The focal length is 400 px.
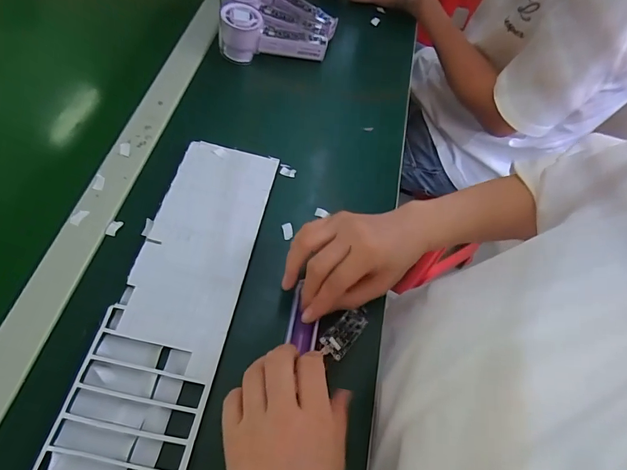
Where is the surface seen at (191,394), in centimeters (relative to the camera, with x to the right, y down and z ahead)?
(-10.5, 13.6, 35.2)

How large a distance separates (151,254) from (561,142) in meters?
0.67

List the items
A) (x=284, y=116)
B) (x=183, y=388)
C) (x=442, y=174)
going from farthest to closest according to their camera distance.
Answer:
(x=442, y=174) > (x=284, y=116) > (x=183, y=388)

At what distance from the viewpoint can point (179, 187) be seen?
0.45 m

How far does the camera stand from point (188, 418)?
13.48 inches

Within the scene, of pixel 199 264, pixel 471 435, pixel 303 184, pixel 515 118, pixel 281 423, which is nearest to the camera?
pixel 471 435

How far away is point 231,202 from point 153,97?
20.2 centimetres

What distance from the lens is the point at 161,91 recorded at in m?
0.54

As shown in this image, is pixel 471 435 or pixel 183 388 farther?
pixel 183 388

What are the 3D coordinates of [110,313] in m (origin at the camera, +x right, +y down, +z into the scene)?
(-0.186, 0.072, 0.377)

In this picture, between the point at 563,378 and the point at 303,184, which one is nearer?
the point at 563,378

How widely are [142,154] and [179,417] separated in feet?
0.97

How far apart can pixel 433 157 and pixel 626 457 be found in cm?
66.9

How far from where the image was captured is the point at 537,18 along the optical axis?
0.54 m

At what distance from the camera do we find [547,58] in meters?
0.52

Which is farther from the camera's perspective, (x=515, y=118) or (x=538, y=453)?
(x=515, y=118)

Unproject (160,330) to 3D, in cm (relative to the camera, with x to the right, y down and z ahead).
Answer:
(-14.0, 8.7, 37.5)

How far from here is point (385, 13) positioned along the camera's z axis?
670 mm

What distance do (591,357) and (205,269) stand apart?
0.32 m

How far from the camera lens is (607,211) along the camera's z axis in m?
0.27

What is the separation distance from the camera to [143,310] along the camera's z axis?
38.1 centimetres

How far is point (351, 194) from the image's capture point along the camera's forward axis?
722 millimetres

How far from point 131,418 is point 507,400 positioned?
11.42 inches
